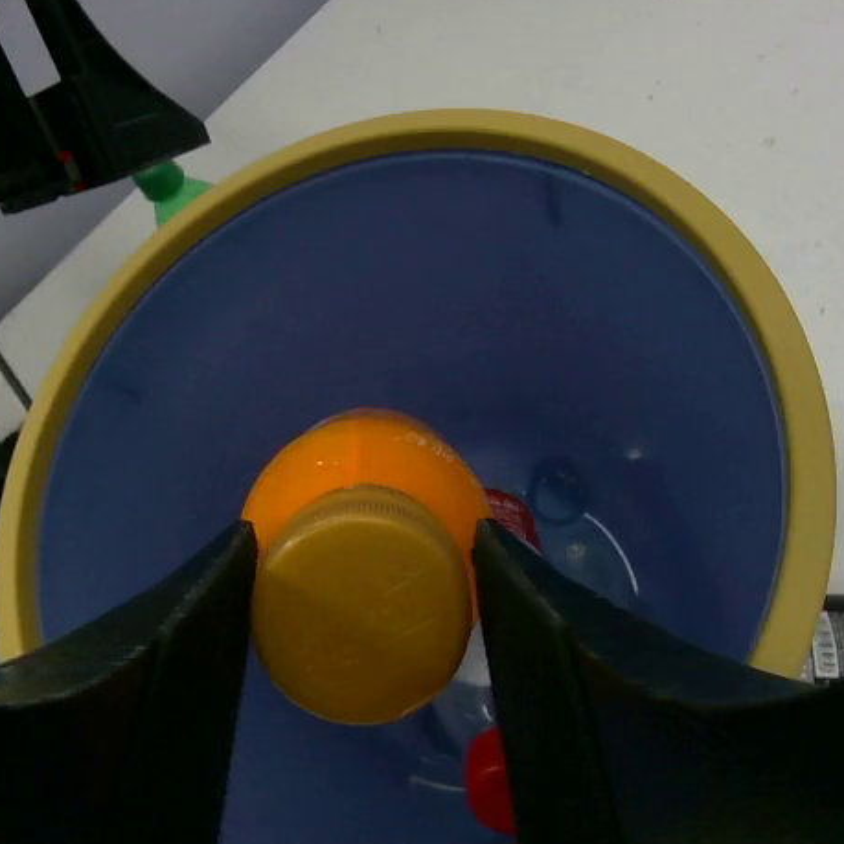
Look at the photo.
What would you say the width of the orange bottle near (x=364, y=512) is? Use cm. ~3.8cm.
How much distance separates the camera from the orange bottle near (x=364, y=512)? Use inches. ~4.9in.
